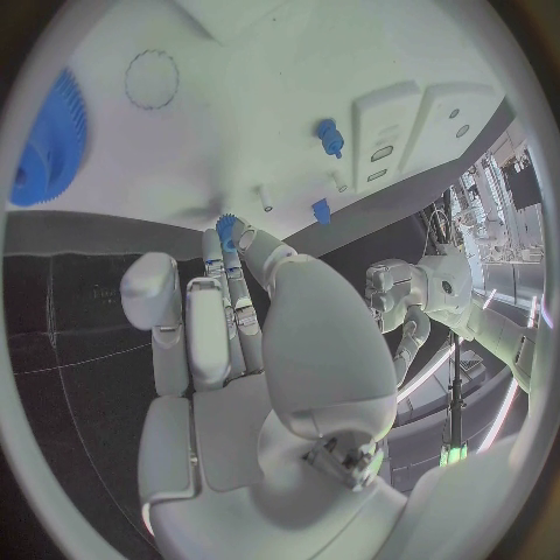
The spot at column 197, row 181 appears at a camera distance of 0.10 metres.
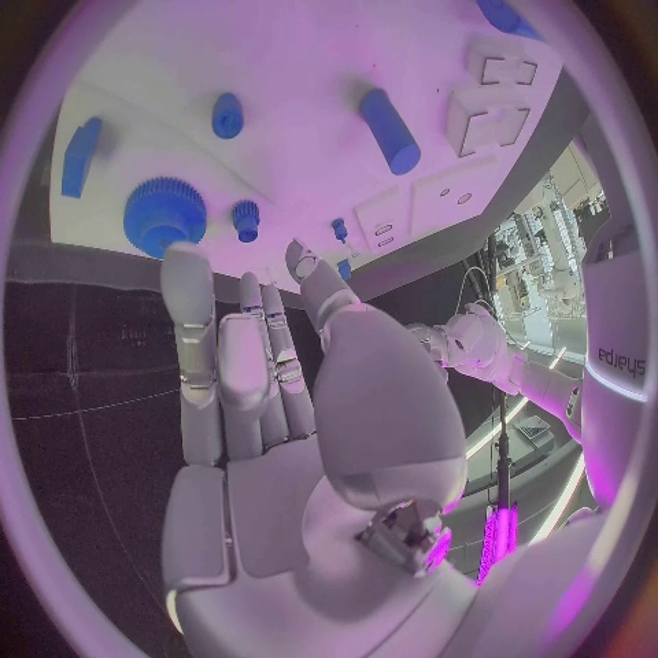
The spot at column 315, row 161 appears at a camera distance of 0.10 metres.
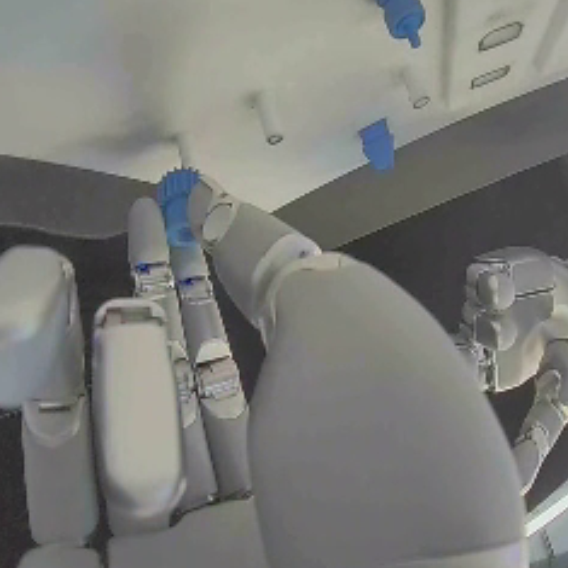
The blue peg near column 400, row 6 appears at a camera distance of 0.09 metres.
